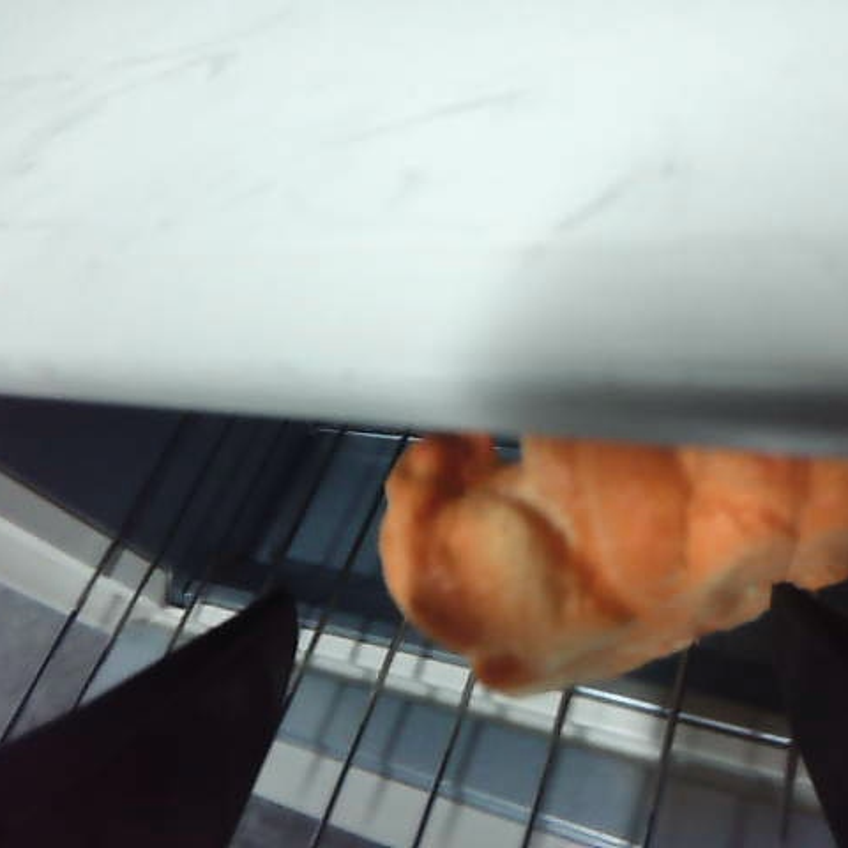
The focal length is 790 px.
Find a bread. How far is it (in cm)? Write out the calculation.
Pixel: (642, 546)
Opposite edges: (380, 557), (831, 584)
Apparent size = sqrt((831 - 380)^2 + (584 - 557)^2) = 452 px
Physical size ≈ 8.4 cm
Distance = focal length * physical size / apparent size = 790 * 8.4 / 452 = 14.7 cm
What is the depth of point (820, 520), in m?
0.135
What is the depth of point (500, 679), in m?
0.148
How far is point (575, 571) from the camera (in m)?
0.137
